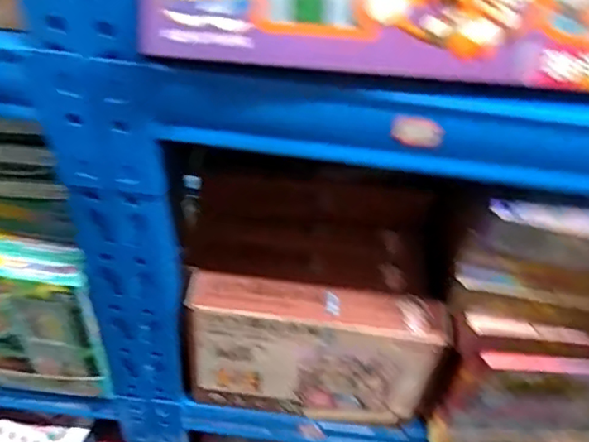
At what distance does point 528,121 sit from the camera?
40.9 cm

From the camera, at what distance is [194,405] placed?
0.716 m

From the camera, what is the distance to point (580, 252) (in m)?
0.462

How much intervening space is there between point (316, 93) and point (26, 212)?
362mm

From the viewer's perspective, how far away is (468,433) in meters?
0.660

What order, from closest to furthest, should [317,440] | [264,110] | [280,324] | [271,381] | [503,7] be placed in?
1. [503,7]
2. [264,110]
3. [280,324]
4. [271,381]
5. [317,440]

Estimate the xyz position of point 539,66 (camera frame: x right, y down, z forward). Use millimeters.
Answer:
(157, -99, 385)

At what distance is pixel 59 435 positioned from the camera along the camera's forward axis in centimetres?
77.8

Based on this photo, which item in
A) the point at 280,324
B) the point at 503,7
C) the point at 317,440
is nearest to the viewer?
the point at 503,7

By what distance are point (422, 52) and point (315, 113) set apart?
8.2 cm

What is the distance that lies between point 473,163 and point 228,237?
29.1 cm

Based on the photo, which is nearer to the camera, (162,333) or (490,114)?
(490,114)

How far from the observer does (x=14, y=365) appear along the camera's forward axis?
0.673 m

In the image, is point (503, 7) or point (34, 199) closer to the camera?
point (503, 7)

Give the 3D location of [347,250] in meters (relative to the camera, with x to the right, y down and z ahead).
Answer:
(0.057, 0.031, 0.645)

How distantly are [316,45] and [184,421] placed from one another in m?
0.528

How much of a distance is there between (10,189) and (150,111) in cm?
26.6

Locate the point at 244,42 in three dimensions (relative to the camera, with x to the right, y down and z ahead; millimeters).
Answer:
(-31, -111, 375)

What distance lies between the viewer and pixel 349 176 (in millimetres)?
631

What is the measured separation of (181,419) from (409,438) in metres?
0.275

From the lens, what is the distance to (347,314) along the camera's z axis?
1.923ft

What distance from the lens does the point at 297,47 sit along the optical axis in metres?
0.377
